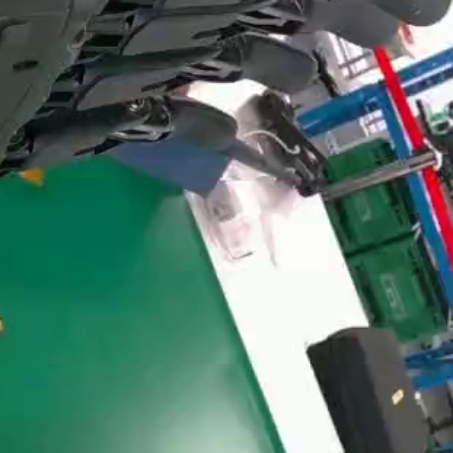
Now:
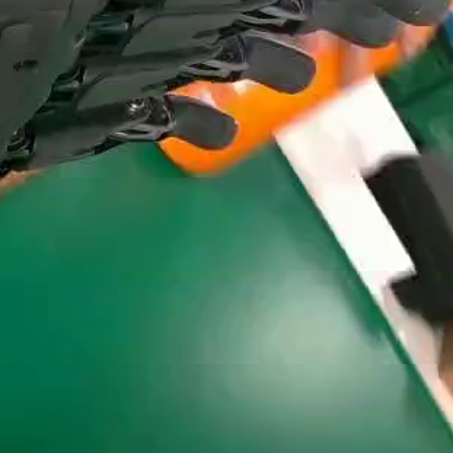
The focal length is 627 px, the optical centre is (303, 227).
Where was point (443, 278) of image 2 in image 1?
out of view
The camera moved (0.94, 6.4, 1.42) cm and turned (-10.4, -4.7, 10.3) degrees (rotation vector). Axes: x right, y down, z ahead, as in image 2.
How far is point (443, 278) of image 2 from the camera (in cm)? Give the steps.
In image 1: out of view, so can't triangulate
Depth by eye ≈ 79.2 cm
